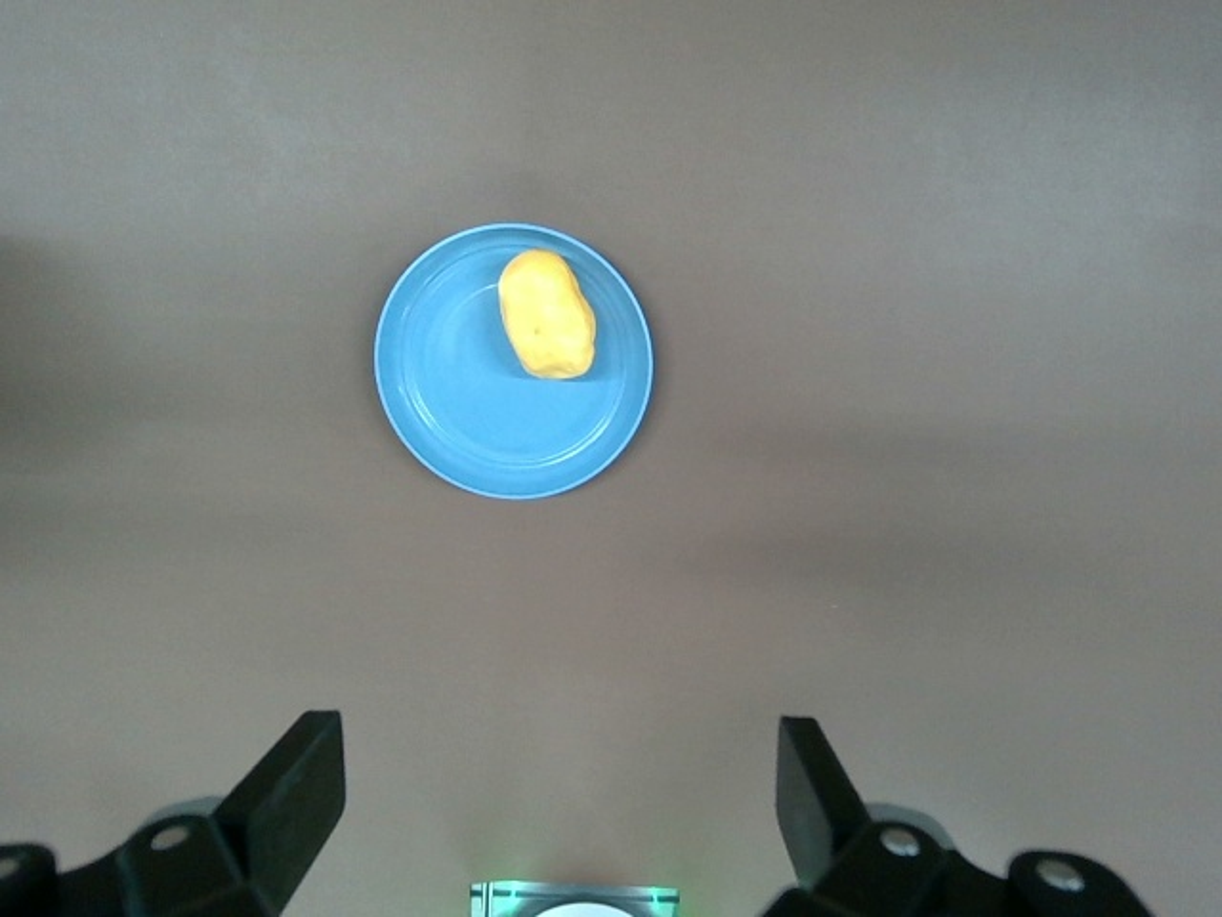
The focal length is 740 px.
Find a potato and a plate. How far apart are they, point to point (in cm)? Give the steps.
Potato: at (547, 316), depth ~ 49.3 cm
Plate: at (478, 411), depth ~ 55.3 cm
Difference across the image ~ 8.2 cm
Depth difference = 55.3 - 49.3 = 6.0 cm
Distance = sqrt(difference across the image**2 + depth difference**2) = sqrt(8.2**2 + 6.0**2) = 10.2 cm
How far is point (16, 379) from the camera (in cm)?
54.5
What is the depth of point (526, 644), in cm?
61.3
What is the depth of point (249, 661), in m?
0.610
